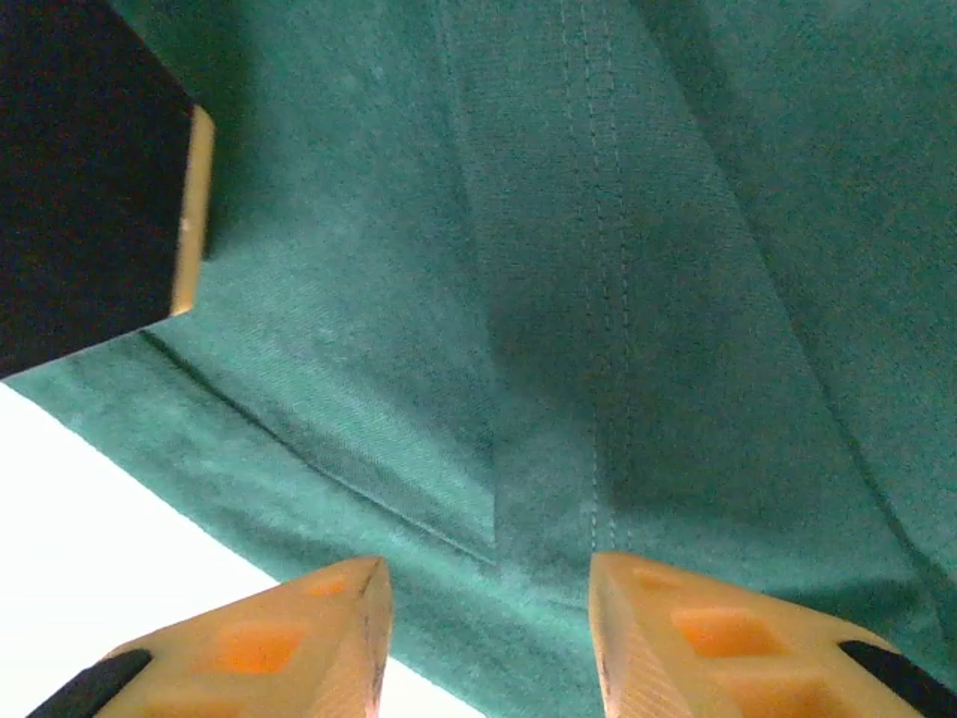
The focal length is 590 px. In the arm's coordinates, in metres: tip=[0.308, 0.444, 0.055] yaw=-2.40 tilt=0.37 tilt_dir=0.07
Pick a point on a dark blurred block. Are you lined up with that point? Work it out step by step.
Dark blurred block: at (82, 196)
Where the gripper would land: (525, 510)
Gap right in the image ≈ -0.051 m
Gap up in the image ≈ 0.061 m
Image right, in the arm's axes = (cos(yaw), sin(yaw)) = (cos(-2.40), sin(-2.40)) = (-0.737, -0.675)
Image up, in the arm's axes = (-sin(yaw), cos(yaw)) = (0.675, -0.737)
Move = gap right · image right + gap up · image up = -0.051 · (-0.737, -0.675) + 0.061 · (0.675, -0.737) = (0.079, -0.011) m
Goal = tip + move = (0.308, 0.444) + (0.079, -0.011) = (0.387, 0.433) m
Length of the move = √(0.079² + (-0.011)²) = 0.080 m
Lined up (within 0.02 m)? 0.080 ≥ 0.02, so no
